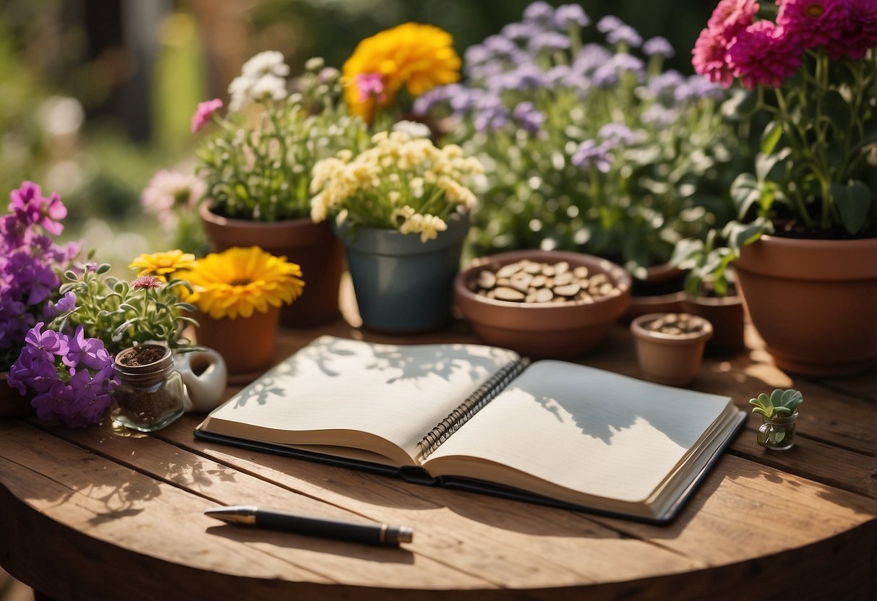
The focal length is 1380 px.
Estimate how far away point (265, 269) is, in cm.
117.7
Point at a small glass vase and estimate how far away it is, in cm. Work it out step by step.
Pixel: (147, 390)
Edges: (144, 431), (151, 344)
Span in pixels = sqrt((151 - 144)^2 + (431 - 344)^2) = 87 px
Actual span ≈ 6.9 cm
Depth = focal length * actual span / span in pixels = 1380 * 6.9 / 87 = 109.4 cm
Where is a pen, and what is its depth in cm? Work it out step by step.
Pixel: (313, 526)
Edges: (204, 511), (411, 538)
Span in pixels = sqrt((411 - 204)^2 + (538 - 511)^2) = 209 px
Actual span ≈ 14.6 cm
Depth = focal length * actual span / span in pixels = 1380 * 14.6 / 209 = 96.4 cm
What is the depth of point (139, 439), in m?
1.088
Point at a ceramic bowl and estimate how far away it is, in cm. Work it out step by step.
Pixel: (542, 317)
Edges: (456, 305), (626, 308)
Span in pixels = sqrt((626 - 456)^2 + (308 - 305)^2) = 170 px
Actual span ≈ 14.7 cm
Depth = focal length * actual span / span in pixels = 1380 * 14.7 / 170 = 119.3 cm
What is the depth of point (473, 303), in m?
1.190
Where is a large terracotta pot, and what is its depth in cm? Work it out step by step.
Pixel: (296, 251)
Edges: (204, 203), (338, 295)
Span in pixels = sqrt((338 - 204)^2 + (295 - 203)^2) = 163 px
Actual span ≈ 14.9 cm
Depth = focal length * actual span / span in pixels = 1380 * 14.9 / 163 = 126.1 cm
